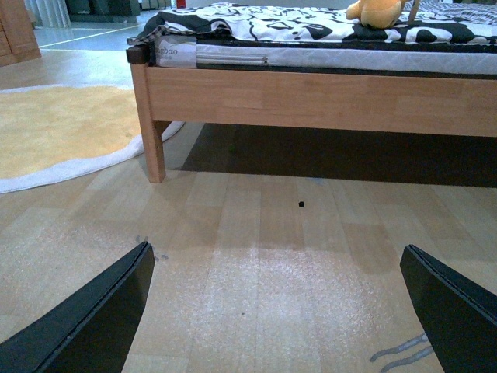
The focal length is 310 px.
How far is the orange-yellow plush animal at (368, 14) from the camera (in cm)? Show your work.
Actual size ≈ 16.0 cm
Opposite edges: (346, 14), (400, 14)
Size in the image = 400 - 346 = 54 px
Distance = focal length · actual size / size in the image = 310 · 16.0 / 54 = 91.9 cm
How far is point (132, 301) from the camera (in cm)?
8.7
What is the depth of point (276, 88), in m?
0.88
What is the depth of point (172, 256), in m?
0.82
